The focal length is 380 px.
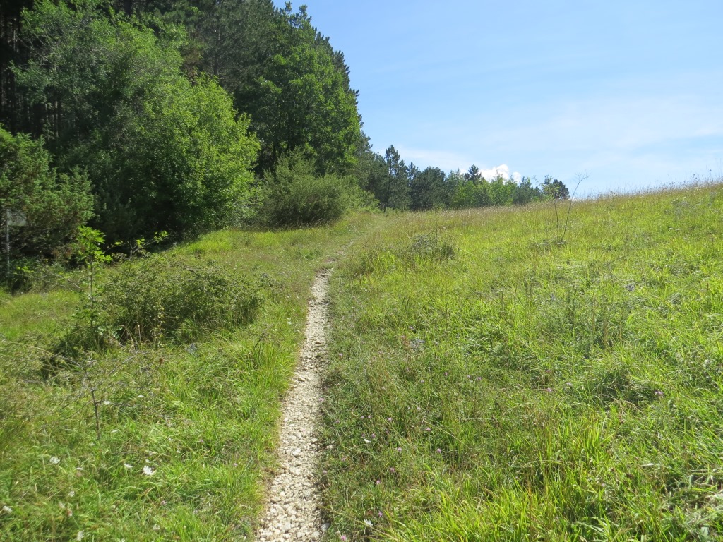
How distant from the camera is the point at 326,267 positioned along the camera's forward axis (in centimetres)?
1259

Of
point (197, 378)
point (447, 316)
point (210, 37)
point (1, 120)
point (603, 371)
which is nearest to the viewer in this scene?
point (603, 371)

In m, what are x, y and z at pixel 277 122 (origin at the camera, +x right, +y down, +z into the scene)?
(-7.70, -13.56, 34.28)

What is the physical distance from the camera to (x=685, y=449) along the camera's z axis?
8.68 ft

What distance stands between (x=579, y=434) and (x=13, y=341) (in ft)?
26.3

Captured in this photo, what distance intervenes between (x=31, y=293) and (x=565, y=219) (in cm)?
1562

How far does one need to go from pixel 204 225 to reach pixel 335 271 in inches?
404

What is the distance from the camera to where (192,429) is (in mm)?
3938

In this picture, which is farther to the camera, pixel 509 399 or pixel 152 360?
pixel 152 360

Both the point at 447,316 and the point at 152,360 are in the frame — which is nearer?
the point at 152,360

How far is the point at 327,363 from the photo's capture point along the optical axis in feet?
19.4

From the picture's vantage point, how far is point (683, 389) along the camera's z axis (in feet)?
10.5

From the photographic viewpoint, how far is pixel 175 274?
7.23 m

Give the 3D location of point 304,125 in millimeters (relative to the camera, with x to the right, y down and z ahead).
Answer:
(-5295, -13582, 35000)

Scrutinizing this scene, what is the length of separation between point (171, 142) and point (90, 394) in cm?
1613

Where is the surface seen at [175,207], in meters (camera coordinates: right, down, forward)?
(-9.07, -3.08, 18.31)

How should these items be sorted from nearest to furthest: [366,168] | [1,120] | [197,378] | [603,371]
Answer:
[603,371], [197,378], [1,120], [366,168]

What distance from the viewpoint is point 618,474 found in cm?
262

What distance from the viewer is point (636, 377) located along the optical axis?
354 centimetres

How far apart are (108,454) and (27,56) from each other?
30.9 metres

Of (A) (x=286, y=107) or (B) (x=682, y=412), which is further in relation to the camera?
(A) (x=286, y=107)

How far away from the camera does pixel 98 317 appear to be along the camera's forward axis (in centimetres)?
613

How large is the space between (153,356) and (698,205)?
38.6 feet
